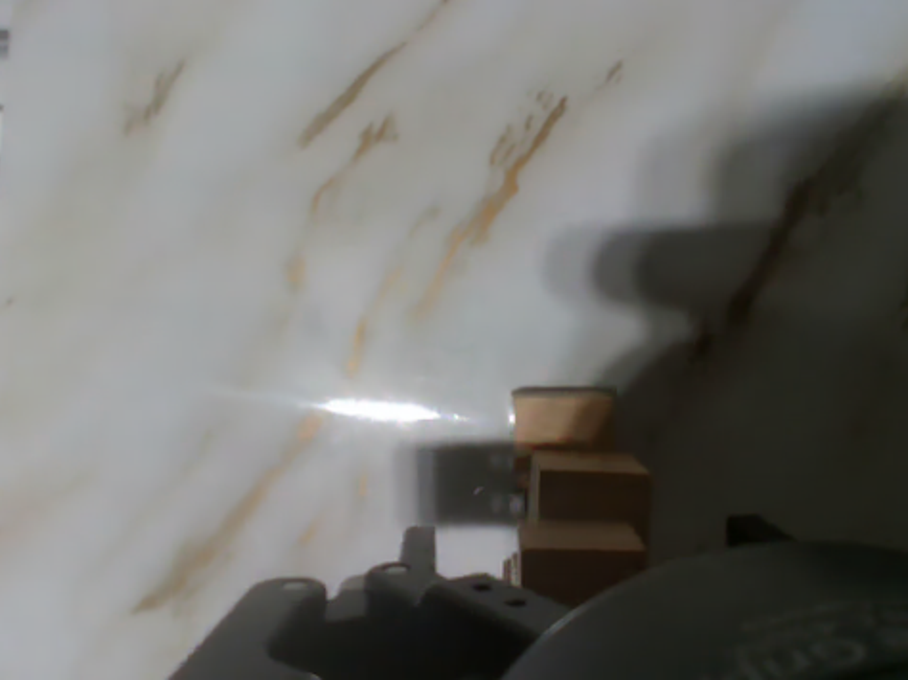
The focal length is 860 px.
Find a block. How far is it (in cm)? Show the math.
Location: (581, 556)
Edges: (520, 564), (646, 564)
Size in the image = 646 - 520 = 126 px
True size ≈ 3.0 cm
Distance from the camera = focal length × true size / size in the image = 860 × 3.0 / 126 = 20.5 cm
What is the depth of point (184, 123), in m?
0.303
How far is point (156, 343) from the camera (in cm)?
30.4
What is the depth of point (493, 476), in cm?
29.7
